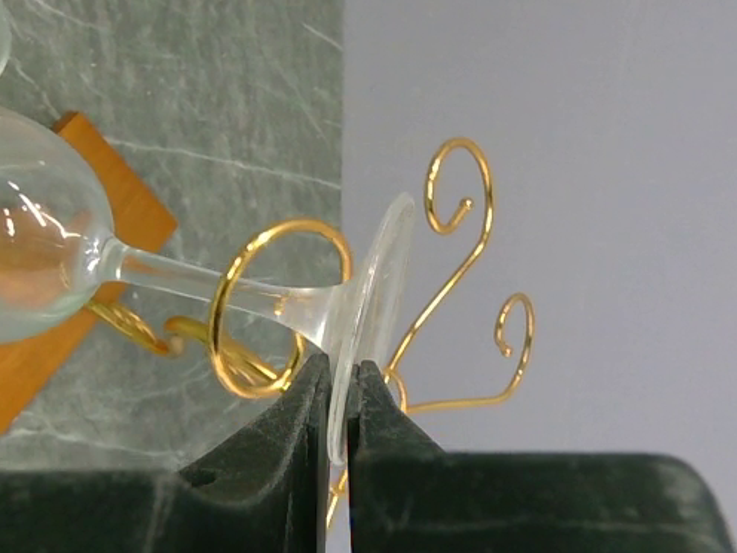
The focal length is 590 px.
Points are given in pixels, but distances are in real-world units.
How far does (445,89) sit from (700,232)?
0.265 meters

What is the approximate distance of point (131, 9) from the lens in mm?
451

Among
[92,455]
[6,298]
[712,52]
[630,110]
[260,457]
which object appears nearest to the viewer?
[260,457]

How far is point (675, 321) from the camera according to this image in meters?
0.486

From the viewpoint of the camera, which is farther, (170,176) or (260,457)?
(170,176)

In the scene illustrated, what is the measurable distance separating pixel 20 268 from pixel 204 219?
39.7cm

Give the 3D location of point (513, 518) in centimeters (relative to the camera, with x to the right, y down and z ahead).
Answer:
(0.9, 1.5, 3.6)

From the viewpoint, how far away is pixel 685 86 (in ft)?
1.465

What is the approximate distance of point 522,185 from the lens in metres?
0.547

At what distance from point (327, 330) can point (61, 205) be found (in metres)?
0.081

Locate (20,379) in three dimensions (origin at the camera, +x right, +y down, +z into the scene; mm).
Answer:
(-256, 76, 422)

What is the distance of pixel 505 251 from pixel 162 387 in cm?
35.4

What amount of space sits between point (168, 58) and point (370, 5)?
231mm

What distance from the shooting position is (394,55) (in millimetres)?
604

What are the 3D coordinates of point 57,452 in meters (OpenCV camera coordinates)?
(-0.260, 0.147, 0.478)

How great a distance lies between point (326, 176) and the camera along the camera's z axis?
0.663 meters

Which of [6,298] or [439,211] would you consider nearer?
[6,298]

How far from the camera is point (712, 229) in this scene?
1.494 feet

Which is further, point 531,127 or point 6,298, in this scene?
point 531,127

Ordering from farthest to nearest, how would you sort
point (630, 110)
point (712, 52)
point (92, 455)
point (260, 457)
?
point (92, 455), point (630, 110), point (712, 52), point (260, 457)

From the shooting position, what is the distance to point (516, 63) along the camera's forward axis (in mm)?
526

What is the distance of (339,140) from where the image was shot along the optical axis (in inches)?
26.22

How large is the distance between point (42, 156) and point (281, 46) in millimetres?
454
